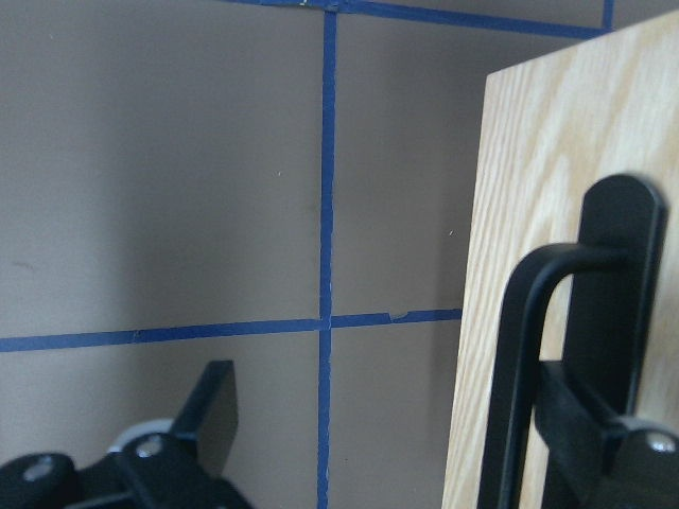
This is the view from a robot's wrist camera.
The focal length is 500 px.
> Check if the handle located at (519, 371) is closer to camera than pixel (527, 120). Yes or no?
Yes
> Is it pixel (303, 104) or pixel (593, 421) that's farther from the camera?
That's pixel (303, 104).
> Let me know the depth of pixel (649, 345). Round it.
I'd say 14 cm.
> How far from the camera would you say pixel (535, 115) is? Round it.
Looks like 21 cm.
> Could you estimate how far pixel (263, 318) is from the camera? Round it.
Roughly 38 cm.
> Compute the depth of pixel (655, 436) in camera coordinates. Round it.
It's about 10 cm away.
